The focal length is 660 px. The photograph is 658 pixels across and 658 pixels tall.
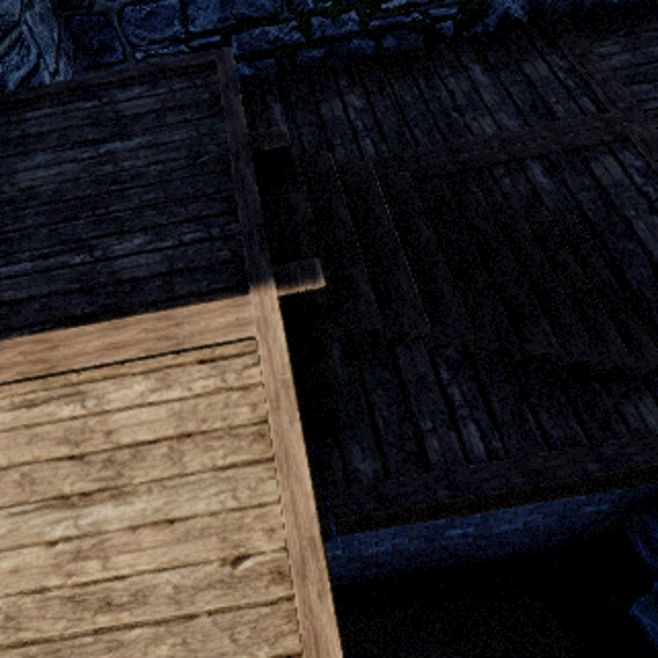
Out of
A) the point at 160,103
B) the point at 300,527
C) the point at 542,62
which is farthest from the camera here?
the point at 542,62

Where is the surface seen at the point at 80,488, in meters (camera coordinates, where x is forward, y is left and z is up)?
(3.36, 1.32, -0.83)

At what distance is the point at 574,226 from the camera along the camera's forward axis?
6593 mm

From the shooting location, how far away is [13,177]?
486 cm

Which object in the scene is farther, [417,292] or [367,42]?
[367,42]

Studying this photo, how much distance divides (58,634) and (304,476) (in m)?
1.35

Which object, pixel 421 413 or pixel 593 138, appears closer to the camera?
pixel 421 413

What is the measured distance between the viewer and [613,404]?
5.78 m

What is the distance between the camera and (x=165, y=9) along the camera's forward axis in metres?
7.78

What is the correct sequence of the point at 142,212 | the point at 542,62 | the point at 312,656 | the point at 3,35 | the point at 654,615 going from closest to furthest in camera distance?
the point at 312,656 → the point at 142,212 → the point at 3,35 → the point at 654,615 → the point at 542,62

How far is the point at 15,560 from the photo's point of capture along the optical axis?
3.16 m

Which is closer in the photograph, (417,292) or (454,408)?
(417,292)

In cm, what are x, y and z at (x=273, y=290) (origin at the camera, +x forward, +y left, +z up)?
(402, 36, 25)

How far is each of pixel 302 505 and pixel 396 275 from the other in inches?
83.8

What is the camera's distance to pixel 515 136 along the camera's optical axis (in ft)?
25.4

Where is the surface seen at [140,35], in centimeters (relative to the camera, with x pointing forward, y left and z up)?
(798, 243, 376)

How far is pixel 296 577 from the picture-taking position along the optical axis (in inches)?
120

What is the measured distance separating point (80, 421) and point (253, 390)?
99cm

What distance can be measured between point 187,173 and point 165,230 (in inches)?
23.2

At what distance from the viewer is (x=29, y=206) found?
4667 millimetres

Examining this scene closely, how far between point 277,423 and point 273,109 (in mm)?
5983

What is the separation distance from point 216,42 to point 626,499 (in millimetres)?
7319

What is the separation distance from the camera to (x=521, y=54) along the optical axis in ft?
28.6
